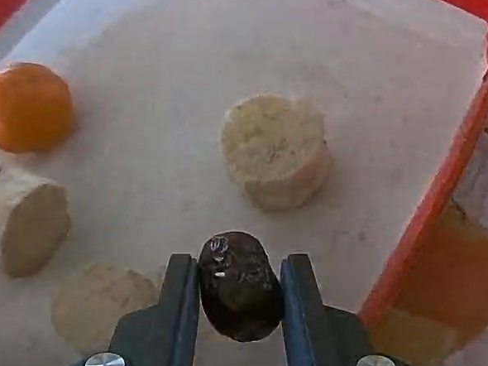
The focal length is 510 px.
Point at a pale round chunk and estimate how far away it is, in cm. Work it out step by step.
Position in the image: (275, 149)
Opposite edges: (224, 161), (326, 142)
Span in the image = √((326 − 224)² + (161 − 142)²) = 104 px
Real span ≈ 2.7 cm
Depth = focal length × real span ÷ span in the image = 510 × 2.7 ÷ 104 = 13.2 cm
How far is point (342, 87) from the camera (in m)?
0.177
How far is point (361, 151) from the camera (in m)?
0.163
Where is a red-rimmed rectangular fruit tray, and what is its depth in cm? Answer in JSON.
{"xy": [174, 3], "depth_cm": 21.6}
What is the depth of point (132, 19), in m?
0.215
